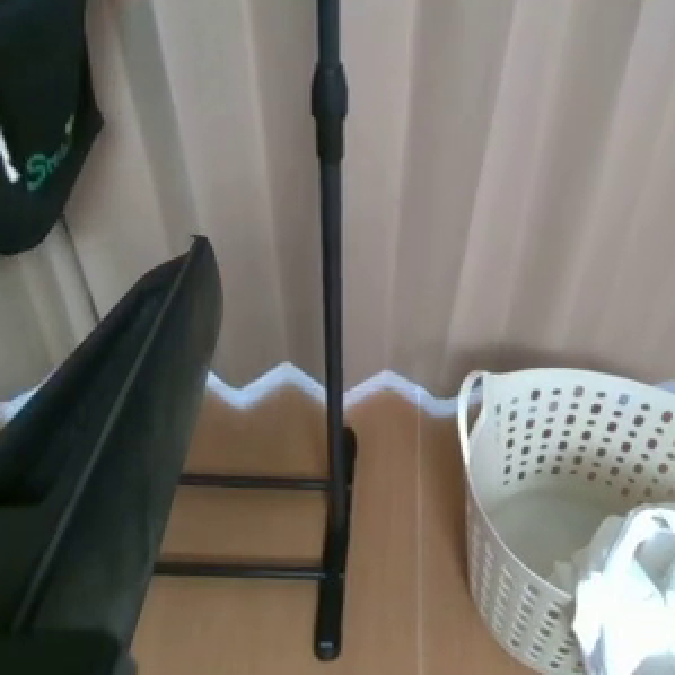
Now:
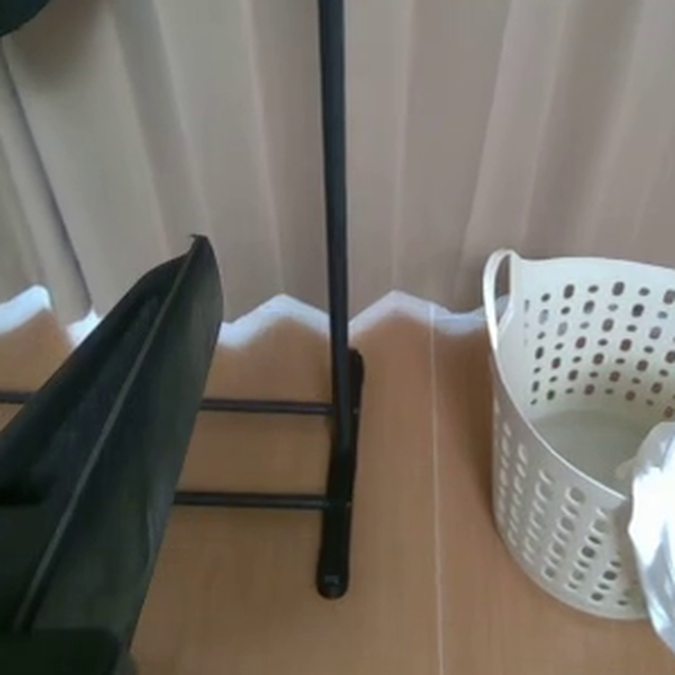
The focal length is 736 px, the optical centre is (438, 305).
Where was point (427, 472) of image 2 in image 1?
[412, 544]
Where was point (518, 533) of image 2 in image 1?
[488, 609]
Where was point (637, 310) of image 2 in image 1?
[596, 408]
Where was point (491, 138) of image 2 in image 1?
[469, 255]
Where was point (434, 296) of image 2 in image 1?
[421, 380]
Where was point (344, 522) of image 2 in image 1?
[338, 592]
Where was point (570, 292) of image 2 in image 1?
[536, 395]
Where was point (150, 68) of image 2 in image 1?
[171, 200]
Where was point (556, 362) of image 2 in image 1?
[525, 449]
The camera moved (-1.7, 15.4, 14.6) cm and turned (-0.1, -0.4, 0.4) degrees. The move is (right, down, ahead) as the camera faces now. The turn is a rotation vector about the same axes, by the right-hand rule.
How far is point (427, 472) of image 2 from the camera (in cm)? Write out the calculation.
In image 1: (412, 544)
Lens distortion: small
Without the rotation = (412, 544) rotated by (0.1, 0.4, -0.4) degrees = (419, 543)
Shift in y = 543 - 472 = 71 px
Pixels from centre = 543 - 305 = 238 px
Depth = (focal length * move down - pixels from centre * move ahead) / shift = (736 * 15.4 - 238 * 14.6) / 71 = (11334.4 - 3474.8) / 71 = 7859.6 / 71 = 110.7 cm
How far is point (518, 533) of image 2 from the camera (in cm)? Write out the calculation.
In image 1: (488, 609)
Lens distortion: small
Without the rotation = (488, 609) rotated by (0.1, 0.4, -0.4) degrees = (495, 607)
Shift in y = 607 - 533 = 74 px
Pixels from centre = 607 - 305 = 302 px
Depth = (focal length * move down - pixels from centre * move ahead) / shift = (736 * 15.4 - 302 * 14.6) / 74 = (11334.4 - 4409.2) / 74 = 6925.2 / 74 = 93.6 cm
